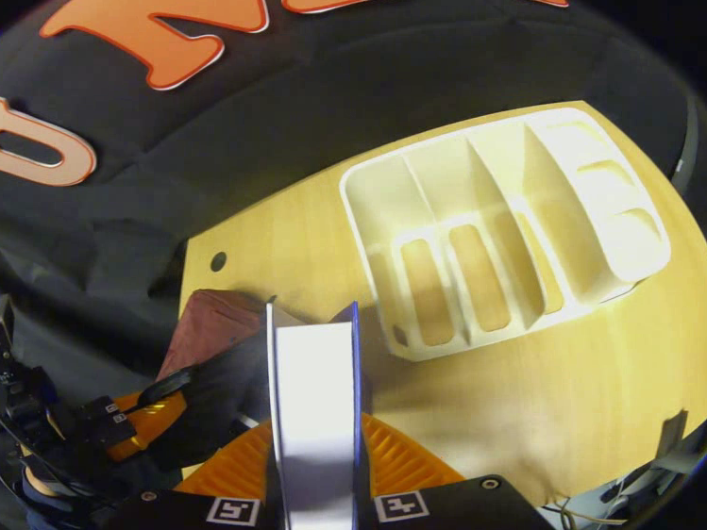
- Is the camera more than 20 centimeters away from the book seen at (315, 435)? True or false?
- False
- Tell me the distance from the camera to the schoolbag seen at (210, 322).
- 44.7 centimeters
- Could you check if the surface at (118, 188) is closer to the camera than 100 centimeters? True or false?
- True
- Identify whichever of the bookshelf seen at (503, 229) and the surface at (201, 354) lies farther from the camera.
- The surface at (201, 354)
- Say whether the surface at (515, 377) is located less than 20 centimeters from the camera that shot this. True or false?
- False
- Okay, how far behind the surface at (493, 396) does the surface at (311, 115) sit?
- 10.0 centimeters
